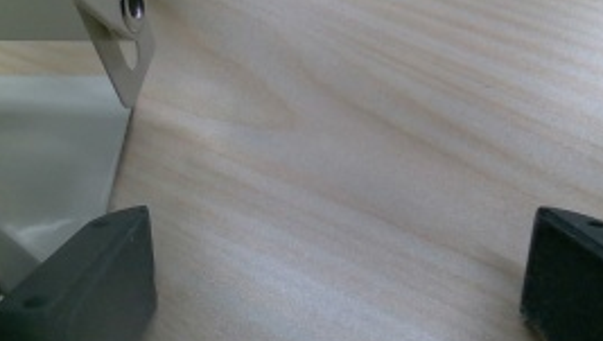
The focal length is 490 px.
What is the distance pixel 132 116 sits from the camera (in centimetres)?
13.1

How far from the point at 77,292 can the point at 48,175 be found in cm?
7.1

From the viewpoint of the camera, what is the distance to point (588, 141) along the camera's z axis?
0.13 meters

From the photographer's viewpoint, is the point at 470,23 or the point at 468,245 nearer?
the point at 468,245

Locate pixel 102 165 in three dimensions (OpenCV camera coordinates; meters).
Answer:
(-0.050, -0.001, 0.123)

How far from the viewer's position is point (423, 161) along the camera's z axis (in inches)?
4.90

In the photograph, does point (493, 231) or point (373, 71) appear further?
point (373, 71)

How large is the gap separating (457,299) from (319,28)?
88 mm

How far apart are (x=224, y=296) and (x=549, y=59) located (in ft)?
0.37

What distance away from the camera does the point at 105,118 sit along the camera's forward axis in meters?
0.13

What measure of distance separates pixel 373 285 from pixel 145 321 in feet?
0.16

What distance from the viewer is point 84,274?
0.06 metres

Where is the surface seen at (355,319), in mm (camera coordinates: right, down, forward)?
(11, 32, 102)

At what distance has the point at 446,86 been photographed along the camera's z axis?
13.8 centimetres

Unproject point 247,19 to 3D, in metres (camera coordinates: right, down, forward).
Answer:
(-0.016, -0.046, 0.152)

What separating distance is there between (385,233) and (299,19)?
7.4 cm

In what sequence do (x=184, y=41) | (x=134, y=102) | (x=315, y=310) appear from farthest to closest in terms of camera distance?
1. (x=184, y=41)
2. (x=134, y=102)
3. (x=315, y=310)

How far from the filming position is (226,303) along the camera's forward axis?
104 millimetres

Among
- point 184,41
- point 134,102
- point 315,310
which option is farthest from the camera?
point 184,41

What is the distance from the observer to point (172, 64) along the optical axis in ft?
0.47

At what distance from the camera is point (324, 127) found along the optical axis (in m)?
0.13

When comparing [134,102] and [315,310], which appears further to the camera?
[134,102]

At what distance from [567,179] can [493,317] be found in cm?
4.3
